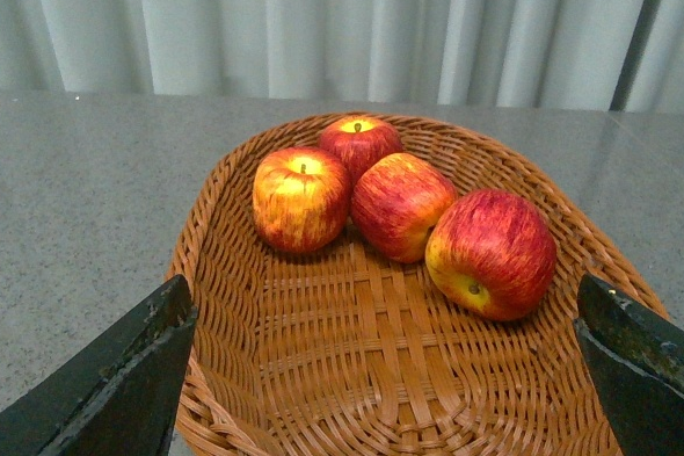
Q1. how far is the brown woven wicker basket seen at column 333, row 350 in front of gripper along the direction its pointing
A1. 0.098 meters

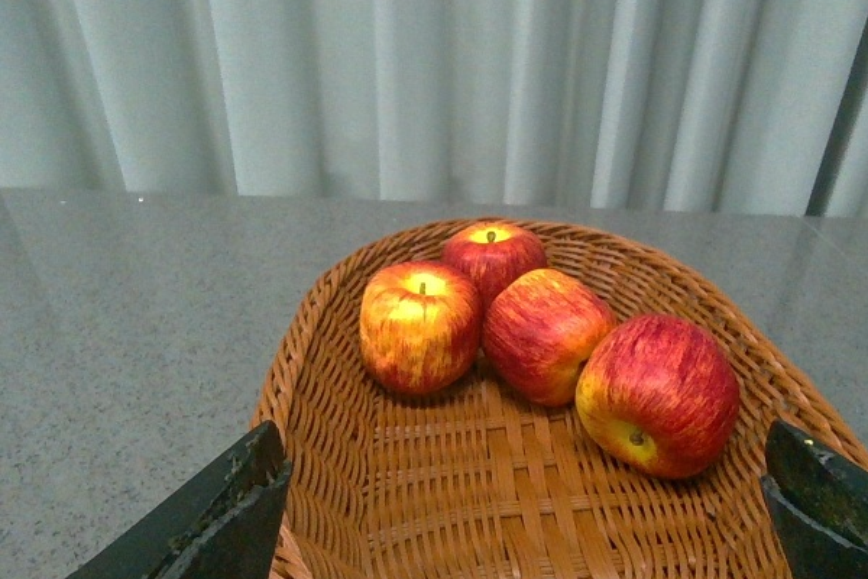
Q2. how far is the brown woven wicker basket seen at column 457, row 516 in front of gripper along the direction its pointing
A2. 0.098 meters

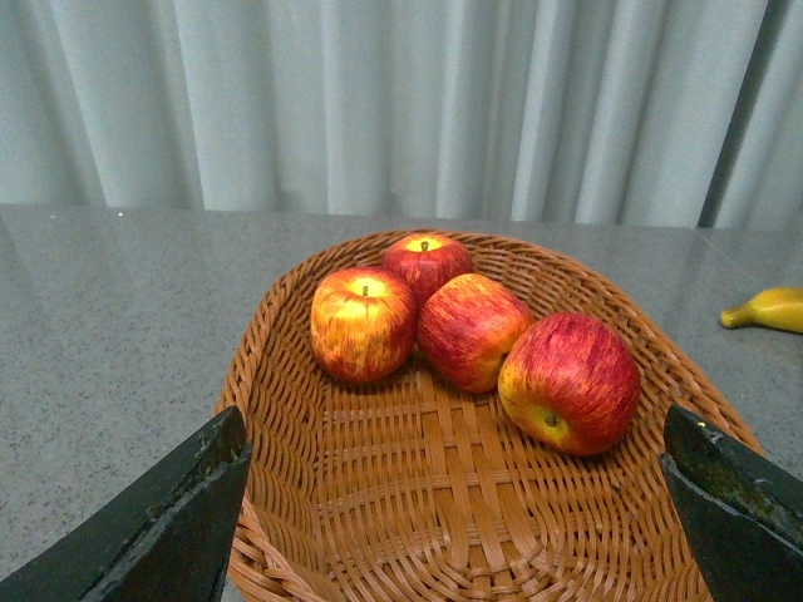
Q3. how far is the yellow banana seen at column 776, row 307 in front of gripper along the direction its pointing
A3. 0.289 meters

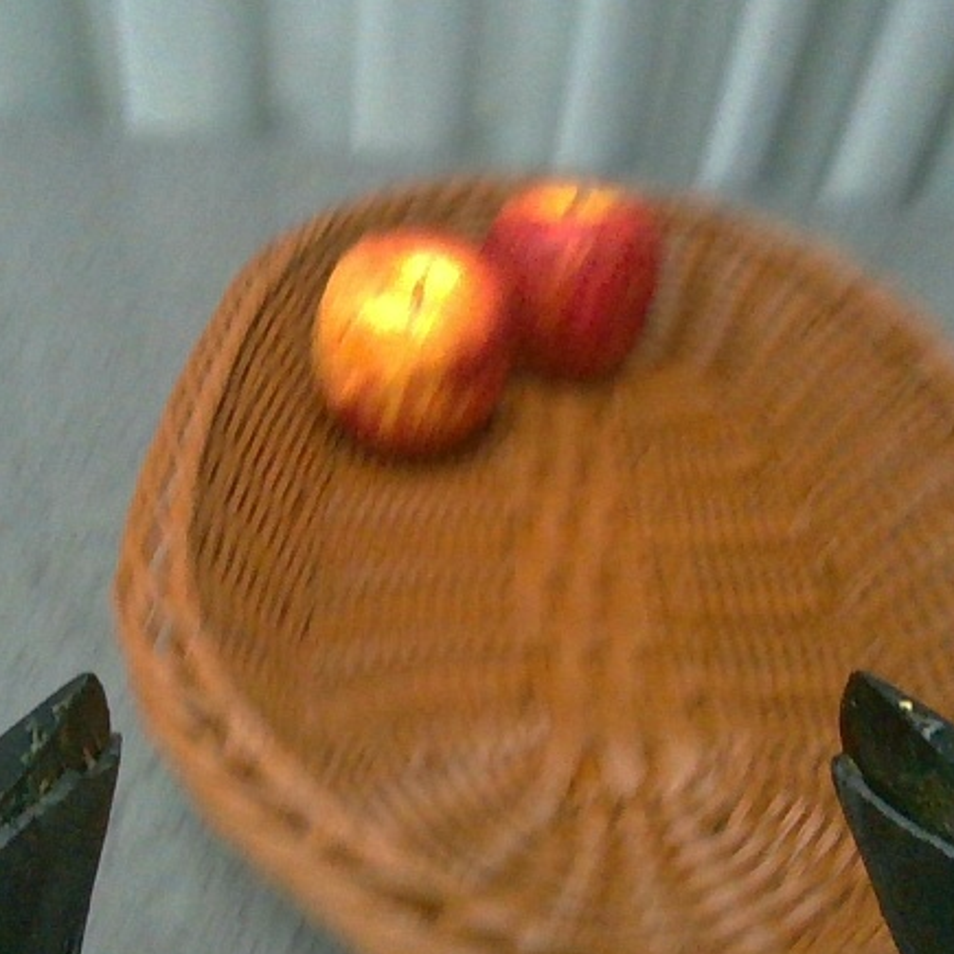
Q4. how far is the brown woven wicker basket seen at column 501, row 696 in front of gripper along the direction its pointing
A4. 0.099 meters

